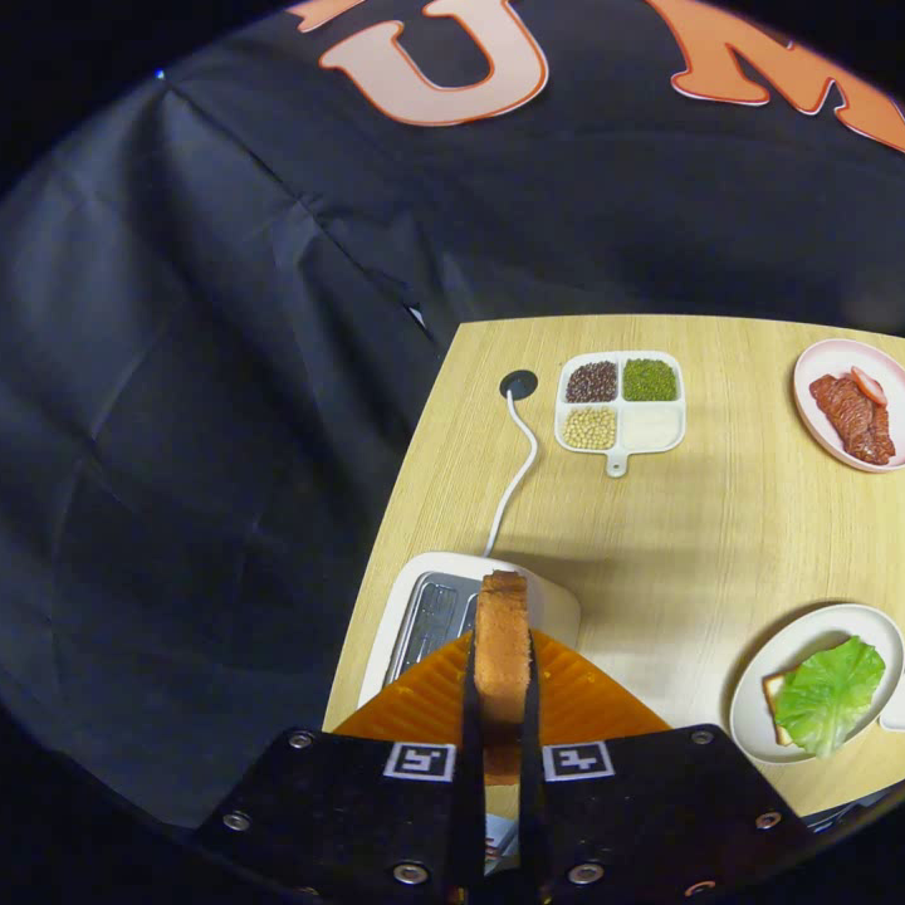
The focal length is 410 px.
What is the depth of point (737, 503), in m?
0.384
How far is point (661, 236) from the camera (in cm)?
48.5
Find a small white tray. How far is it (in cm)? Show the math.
Position in the image: (630, 410)
Edges: (554, 414), (685, 414)
Size in the image = 685 - 554 = 131 px
True size ≈ 15.7 cm
Depth = focal length · true size / size in the image = 410 · 15.7 / 131 = 49.1 cm
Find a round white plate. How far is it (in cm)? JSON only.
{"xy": [831, 356], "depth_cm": 39.5}
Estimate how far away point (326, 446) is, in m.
0.885
